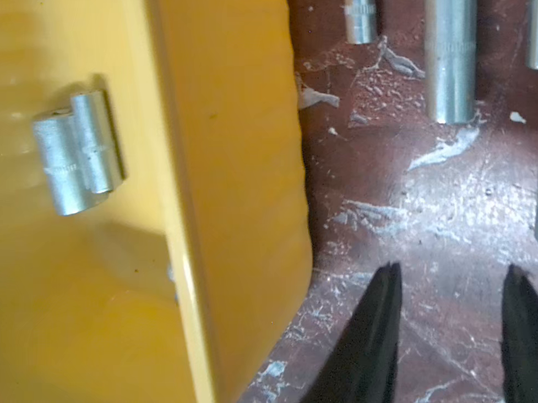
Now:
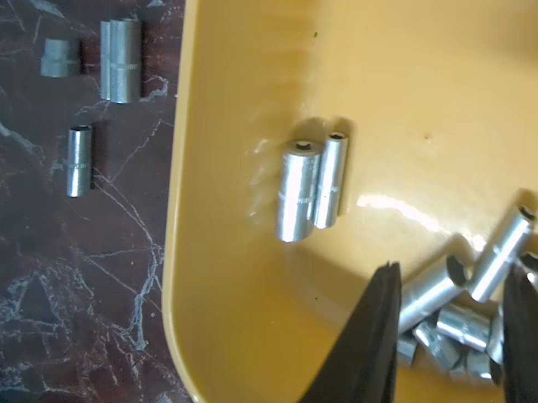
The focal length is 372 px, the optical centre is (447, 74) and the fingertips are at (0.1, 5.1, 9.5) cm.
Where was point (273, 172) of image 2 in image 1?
[34, 147]
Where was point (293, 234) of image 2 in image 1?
[75, 207]
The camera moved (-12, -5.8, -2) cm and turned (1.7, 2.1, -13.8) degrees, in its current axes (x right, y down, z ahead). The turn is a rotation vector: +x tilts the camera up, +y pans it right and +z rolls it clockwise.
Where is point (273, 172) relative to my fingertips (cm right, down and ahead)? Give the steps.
Match in image 1: (34, 147)
Lens distortion: small
With the camera's turn undone = (34, 147) rotated by (-1.7, -2.1, 13.8) degrees = (-6, 55)
Disparity in x = -6 - 273 = -279 px
Pixels from centre = -6 - 447 = -453 px
Depth = (focal length * move right - pixels from centre * move ahead) / disparity = (372 * (-12) - (-453) * (-2)) / (-279) = (-4464 - 906) / (-279) = -5370 / (-279) = 19.2 cm
Right of the camera ~ -9.0 cm
Down from the camera ~ 4.8 cm
From the fingertips = (right, down, depth) - fingertips = (-9.0, 4.8, 19.2) - (0.1, 5.1, 9.5) = (-9.1, -0.3, 9.7) cm
Between the fingers? no
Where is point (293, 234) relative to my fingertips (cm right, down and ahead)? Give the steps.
Match in image 1: (75, 207)
Lens distortion: small
With the camera's turn undone = (75, 207) rotated by (-1.7, -2.1, 13.8) degrees = (20, 126)
Disparity in x = 20 - 293 = -273 px
Pixels from centre = 20 - 447 = -427 px
Depth = (focal length * move right - pixels from centre * move ahead) / disparity = (372 * (-12) - (-427) * (-2)) / (-273) = (-4464 - 854) / (-273) = -5318 / (-273) = 19.5 cm
Right of the camera ~ -8.1 cm
Down from the camera ~ 7.9 cm
From the fingertips = (right, down, depth) - fingertips = (-8.1, 7.9, 19.5) - (0.1, 5.1, 9.5) = (-8.2, 2.8, 10.0) cm
Between the fingers? no
